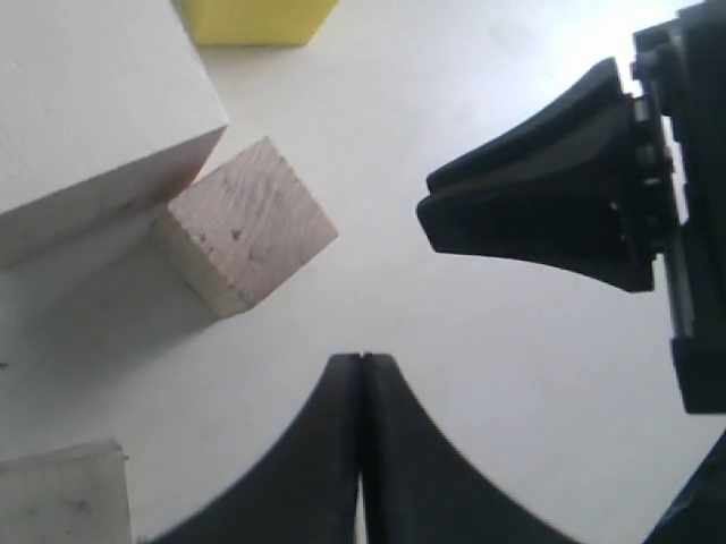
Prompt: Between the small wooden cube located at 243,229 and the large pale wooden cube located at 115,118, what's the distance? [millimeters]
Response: 60 millimeters

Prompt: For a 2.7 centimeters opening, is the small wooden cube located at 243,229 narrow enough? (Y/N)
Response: N

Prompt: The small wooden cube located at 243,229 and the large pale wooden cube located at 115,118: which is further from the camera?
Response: the small wooden cube

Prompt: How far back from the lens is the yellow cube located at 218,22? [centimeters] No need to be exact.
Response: 25 centimeters

